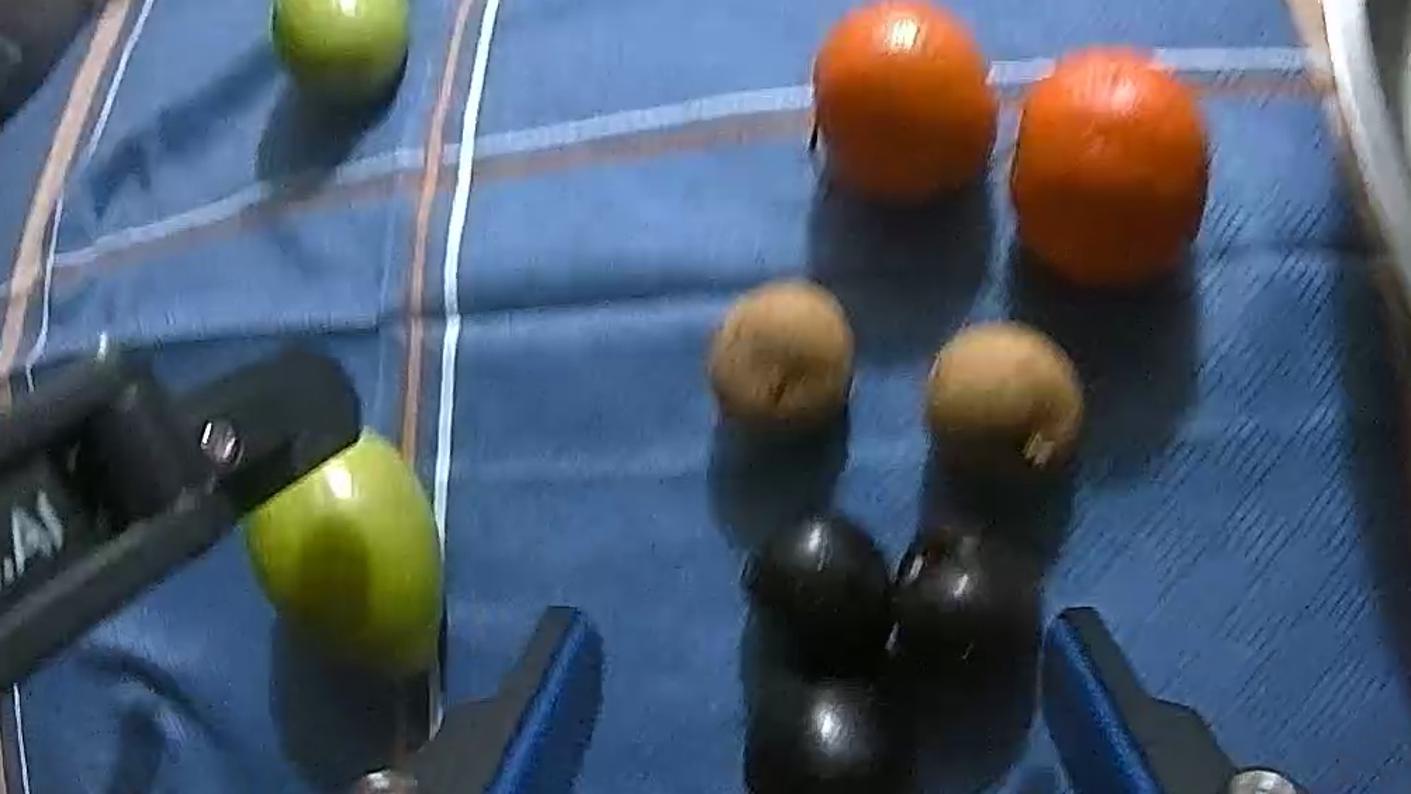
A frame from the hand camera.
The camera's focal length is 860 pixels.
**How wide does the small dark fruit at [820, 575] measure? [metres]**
A grasp on the small dark fruit at [820, 575] requires a jaw opening of about 0.020 m.

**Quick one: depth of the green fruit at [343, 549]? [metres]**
The z-distance from the camera to the green fruit at [343, 549] is 0.139 m.

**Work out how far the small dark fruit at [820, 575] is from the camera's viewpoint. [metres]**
The small dark fruit at [820, 575] appears at a camera distance of 0.131 m.

